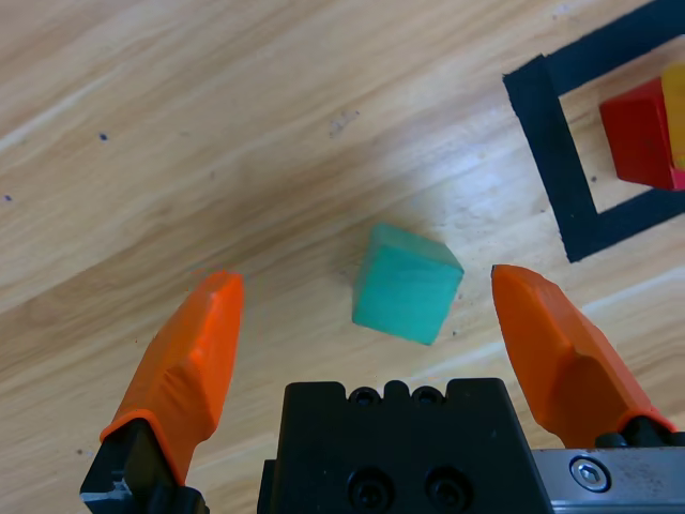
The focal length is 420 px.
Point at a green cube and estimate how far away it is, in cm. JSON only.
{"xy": [406, 283], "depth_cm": 18.7}
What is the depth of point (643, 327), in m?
0.232
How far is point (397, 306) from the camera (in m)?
0.191
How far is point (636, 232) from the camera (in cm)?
21.6
